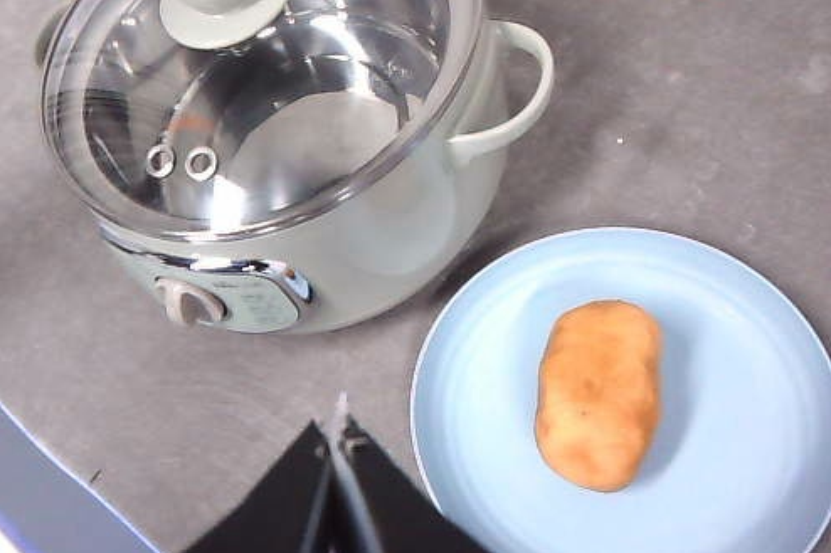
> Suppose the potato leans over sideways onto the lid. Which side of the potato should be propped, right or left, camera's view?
left
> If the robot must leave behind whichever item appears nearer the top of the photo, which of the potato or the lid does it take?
the potato
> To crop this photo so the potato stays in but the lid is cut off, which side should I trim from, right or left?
left
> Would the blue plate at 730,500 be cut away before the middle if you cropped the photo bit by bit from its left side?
no
